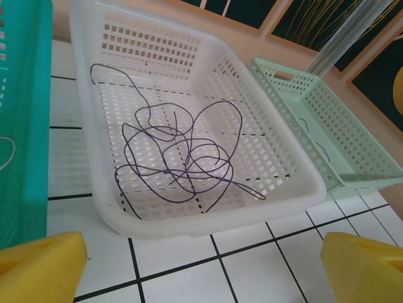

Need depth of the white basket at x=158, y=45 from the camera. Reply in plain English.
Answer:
The distance between the lens and the white basket at x=158, y=45 is 423 millimeters.
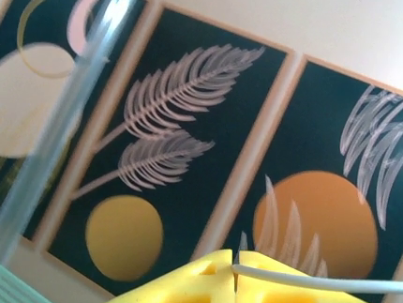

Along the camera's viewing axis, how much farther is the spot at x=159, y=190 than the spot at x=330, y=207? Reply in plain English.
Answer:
The extra depth of the spot at x=159, y=190 over the spot at x=330, y=207 is 109 millimeters.
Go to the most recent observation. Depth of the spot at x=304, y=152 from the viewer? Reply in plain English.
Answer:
From where the picture was taken, the spot at x=304, y=152 is about 711 millimeters away.
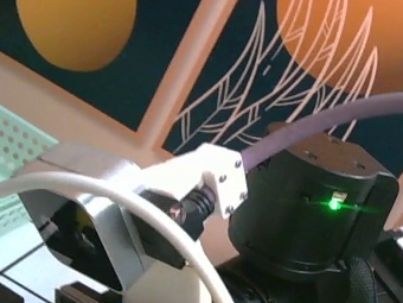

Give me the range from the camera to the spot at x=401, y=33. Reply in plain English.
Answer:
The spot at x=401, y=33 sits 576 millimeters from the camera.
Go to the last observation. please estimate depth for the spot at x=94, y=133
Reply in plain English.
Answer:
Judging by eye, the spot at x=94, y=133 is 714 millimeters from the camera.
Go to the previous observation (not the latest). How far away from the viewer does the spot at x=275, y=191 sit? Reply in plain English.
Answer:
The spot at x=275, y=191 appears at a camera distance of 723 millimeters.
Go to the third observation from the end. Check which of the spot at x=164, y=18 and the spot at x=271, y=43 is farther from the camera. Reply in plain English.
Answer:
Of the spot at x=164, y=18 and the spot at x=271, y=43, the camera is farther from the spot at x=271, y=43.
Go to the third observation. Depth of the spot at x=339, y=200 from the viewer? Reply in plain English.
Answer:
Measured from the camera, the spot at x=339, y=200 is 199 millimeters away.
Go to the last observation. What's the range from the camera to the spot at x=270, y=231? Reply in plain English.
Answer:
Relative to the camera, the spot at x=270, y=231 sits at a depth of 211 millimeters.
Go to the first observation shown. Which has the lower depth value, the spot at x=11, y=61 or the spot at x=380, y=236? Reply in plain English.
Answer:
In the comparison between the spot at x=11, y=61 and the spot at x=380, y=236, the closer to the camera is the spot at x=11, y=61.
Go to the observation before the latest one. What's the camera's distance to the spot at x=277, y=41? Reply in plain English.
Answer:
Seen from the camera, the spot at x=277, y=41 lies at a depth of 748 millimeters.
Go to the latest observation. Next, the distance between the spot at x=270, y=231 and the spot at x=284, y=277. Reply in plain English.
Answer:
The straight-line distance between the spot at x=270, y=231 and the spot at x=284, y=277 is 24 millimeters.
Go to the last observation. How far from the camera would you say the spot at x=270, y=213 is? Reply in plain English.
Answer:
The distance between the camera and the spot at x=270, y=213 comes out to 209 millimeters.
